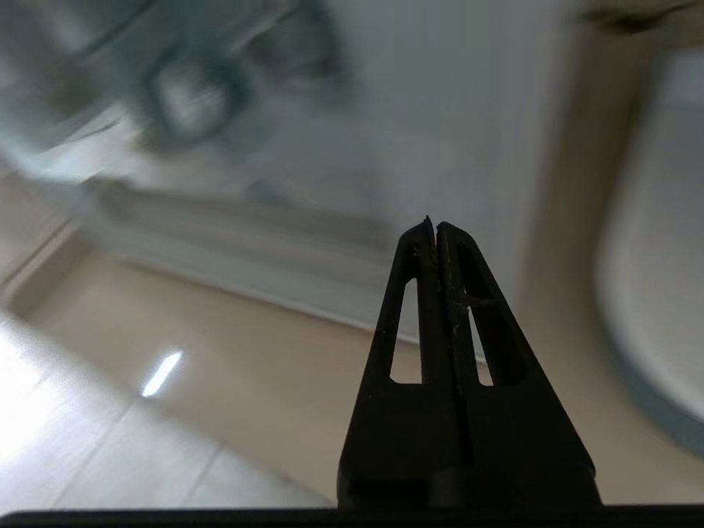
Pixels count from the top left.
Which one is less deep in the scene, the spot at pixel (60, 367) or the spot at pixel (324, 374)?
Pretty sure it's the spot at pixel (324, 374).
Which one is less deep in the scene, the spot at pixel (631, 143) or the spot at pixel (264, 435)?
Pretty sure it's the spot at pixel (264, 435).
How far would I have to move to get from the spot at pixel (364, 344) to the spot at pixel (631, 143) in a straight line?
About 31 centimeters apart.
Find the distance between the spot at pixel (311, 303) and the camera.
Roughly 39 centimeters.
